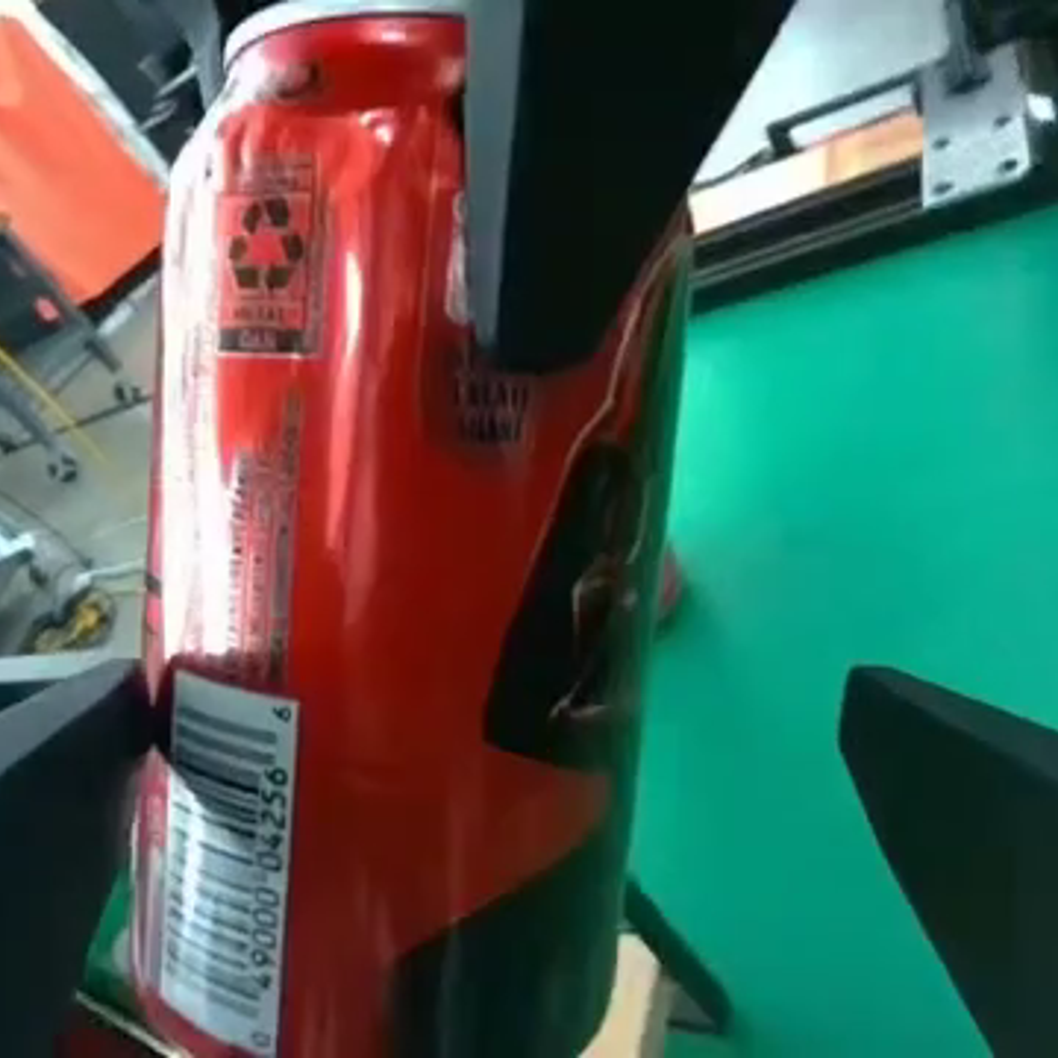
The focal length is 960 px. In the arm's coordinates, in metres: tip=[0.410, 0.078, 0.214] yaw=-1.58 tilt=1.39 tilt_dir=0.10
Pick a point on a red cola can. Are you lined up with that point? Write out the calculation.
Red cola can: pixel (409, 498)
Where the gripper would land if lowered straight down: (501, 703)
Error right in the picture: about 0.005 m (measured in the arm's xy plane; from this camera angle, the point appears left of the landing spot)
Error up in the picture: about -0.001 m
Picture right, in the arm's axes = (cos(yaw), sin(yaw)) = (cos(-1.58), sin(-1.58)) = (-0.009, -1.000)
Picture up, in the arm's axes = (-sin(yaw), cos(yaw)) = (1.000, -0.009)
Move = error right * picture right + error up * picture up = 0.005 * (-0.009, -1.000) + (-0.001) * (1.000, -0.009) = (-0.001, -0.005) m
New position = tip + move = (0.410, 0.078) + (-0.001, -0.005) = (0.409, 0.073) m
Distance to move = sqrt((-0.001)^2 + (-0.005)^2) = 0.005 m
Lined up (within 0.02 m)? 0.005 < 0.02, so yes
